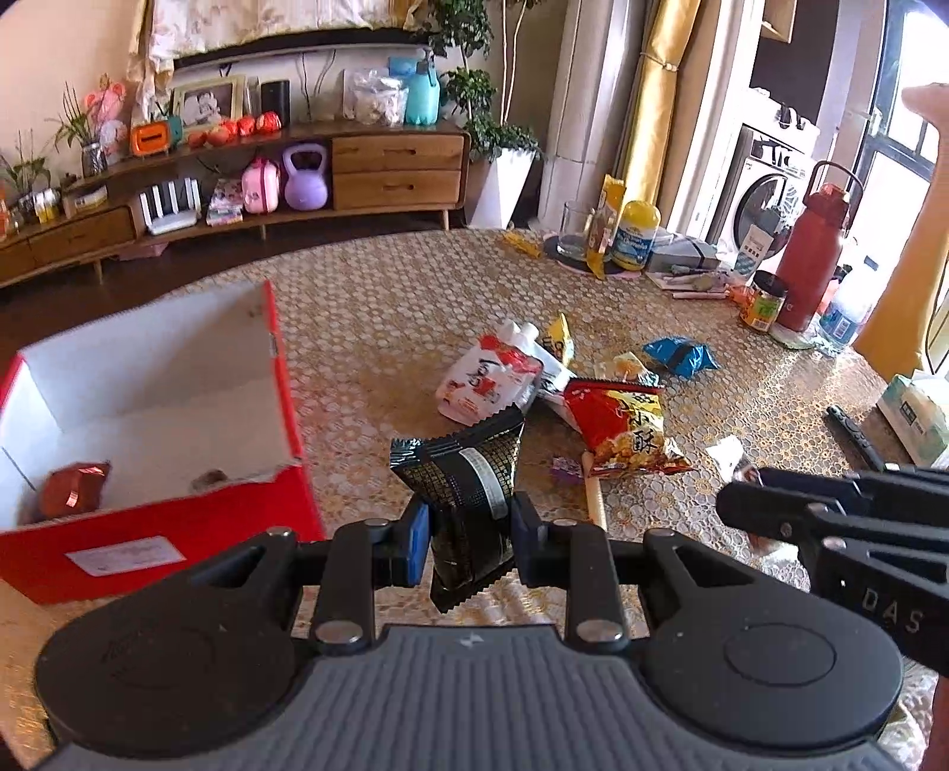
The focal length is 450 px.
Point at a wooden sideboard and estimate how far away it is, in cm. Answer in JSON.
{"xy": [391, 172], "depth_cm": 151.7}
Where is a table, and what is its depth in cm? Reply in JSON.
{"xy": [415, 309], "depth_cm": 52.4}
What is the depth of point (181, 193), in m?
1.41
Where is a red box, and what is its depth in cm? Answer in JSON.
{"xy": [178, 522], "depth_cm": 20.2}
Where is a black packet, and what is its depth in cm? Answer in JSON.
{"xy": [468, 493], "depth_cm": 13.8}
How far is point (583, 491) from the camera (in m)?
0.35
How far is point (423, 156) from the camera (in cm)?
150.6
